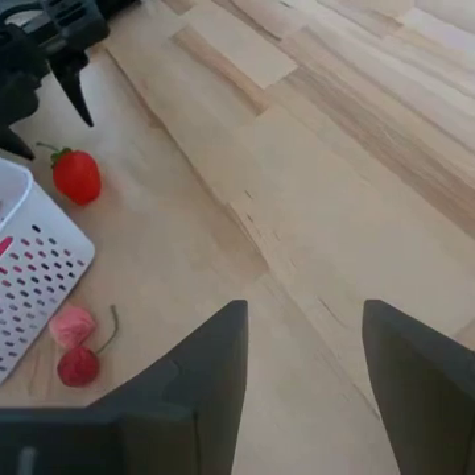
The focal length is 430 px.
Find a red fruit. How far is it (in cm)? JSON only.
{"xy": [79, 362], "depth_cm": 27.9}
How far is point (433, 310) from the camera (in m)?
0.246
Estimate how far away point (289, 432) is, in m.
0.233
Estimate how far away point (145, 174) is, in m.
0.379
